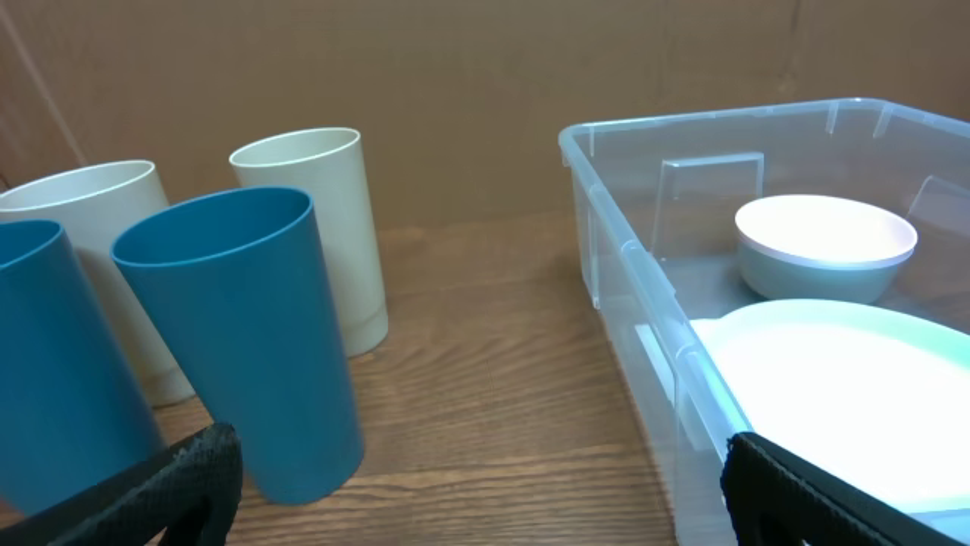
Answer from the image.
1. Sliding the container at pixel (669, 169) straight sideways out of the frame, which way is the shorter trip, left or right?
right
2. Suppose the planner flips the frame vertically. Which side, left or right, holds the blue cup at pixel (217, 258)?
left
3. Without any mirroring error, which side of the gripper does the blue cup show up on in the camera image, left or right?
left
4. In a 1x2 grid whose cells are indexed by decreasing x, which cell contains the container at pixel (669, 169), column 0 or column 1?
column 0
